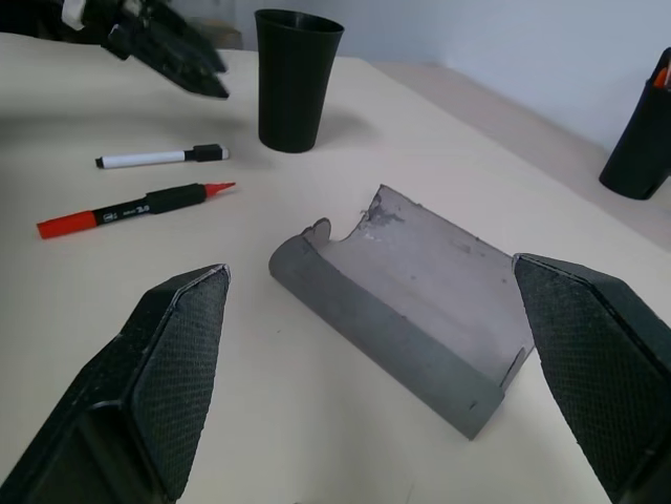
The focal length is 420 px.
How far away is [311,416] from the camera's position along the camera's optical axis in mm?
199

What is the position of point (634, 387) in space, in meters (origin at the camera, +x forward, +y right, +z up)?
(0.062, 0.046, -0.021)

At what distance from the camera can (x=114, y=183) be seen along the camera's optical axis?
322mm

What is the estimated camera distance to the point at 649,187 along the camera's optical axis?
18.91 inches

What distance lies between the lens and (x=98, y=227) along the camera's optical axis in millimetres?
279

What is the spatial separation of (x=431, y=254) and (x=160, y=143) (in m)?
0.267

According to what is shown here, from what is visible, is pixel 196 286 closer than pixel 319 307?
Yes

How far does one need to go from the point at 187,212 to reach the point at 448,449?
0.235 meters

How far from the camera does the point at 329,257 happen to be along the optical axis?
0.970 ft

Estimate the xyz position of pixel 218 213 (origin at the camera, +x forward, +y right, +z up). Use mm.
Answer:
(315, -85, 29)

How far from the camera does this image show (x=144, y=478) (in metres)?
0.063

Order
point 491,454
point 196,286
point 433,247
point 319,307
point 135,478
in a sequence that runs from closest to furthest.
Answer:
point 135,478
point 196,286
point 491,454
point 319,307
point 433,247

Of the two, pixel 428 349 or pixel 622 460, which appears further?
pixel 428 349

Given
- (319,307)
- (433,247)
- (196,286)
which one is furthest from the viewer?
(433,247)

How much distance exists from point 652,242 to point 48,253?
1.725 ft

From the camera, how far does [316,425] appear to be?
196 mm

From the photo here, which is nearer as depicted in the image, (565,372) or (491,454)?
(565,372)

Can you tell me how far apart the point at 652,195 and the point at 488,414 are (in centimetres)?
45.4

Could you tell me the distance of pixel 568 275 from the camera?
0.262 feet

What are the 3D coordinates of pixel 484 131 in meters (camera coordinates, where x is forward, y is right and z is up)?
(0.585, 0.220, 0.172)

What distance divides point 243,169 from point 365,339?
21.0cm

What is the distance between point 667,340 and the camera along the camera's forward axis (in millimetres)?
62

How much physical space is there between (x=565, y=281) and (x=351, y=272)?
0.689 ft
